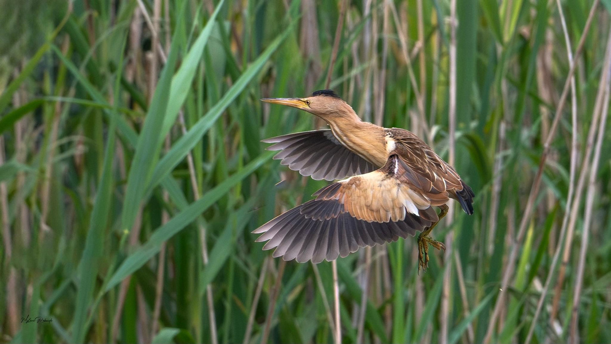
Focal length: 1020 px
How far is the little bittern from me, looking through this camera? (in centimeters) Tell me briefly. It's about 103.0 cm away.
